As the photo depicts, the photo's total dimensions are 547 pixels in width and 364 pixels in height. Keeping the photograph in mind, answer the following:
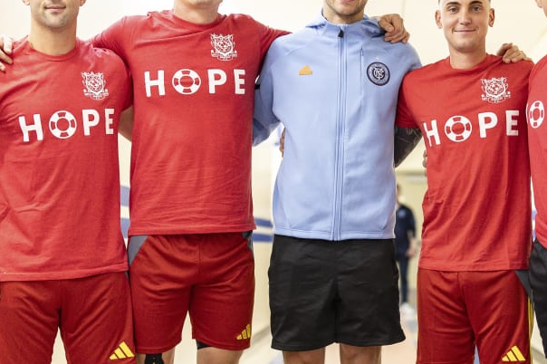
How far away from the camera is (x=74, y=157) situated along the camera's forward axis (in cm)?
269

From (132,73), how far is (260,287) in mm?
7402

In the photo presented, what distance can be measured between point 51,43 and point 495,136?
136 centimetres

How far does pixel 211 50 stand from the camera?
284 centimetres

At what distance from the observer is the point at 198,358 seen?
289 centimetres

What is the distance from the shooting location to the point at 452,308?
8.91 ft

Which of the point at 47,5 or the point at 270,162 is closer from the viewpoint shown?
the point at 47,5

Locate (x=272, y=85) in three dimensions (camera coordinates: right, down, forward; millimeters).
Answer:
(-2, -312, 2945)

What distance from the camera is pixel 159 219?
9.05ft

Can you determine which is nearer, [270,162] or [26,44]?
[26,44]

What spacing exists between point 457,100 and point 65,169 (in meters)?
1.19

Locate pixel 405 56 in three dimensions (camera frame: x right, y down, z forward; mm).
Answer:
(430, -408, 2921)

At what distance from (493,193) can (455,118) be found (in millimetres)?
257

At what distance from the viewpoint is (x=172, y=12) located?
9.64 ft

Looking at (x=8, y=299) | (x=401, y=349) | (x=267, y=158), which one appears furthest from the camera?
(x=267, y=158)

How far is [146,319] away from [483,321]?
40.5 inches

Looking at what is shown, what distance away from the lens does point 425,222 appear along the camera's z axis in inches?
113

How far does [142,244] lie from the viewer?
2.78 metres

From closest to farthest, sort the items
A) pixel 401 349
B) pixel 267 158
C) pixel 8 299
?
pixel 8 299 < pixel 401 349 < pixel 267 158

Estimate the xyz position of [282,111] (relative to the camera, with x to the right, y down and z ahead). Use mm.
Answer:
(29, -223, 2892)

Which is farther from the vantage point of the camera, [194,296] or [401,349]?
[401,349]

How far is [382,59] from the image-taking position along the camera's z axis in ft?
9.41

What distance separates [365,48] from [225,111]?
488 millimetres
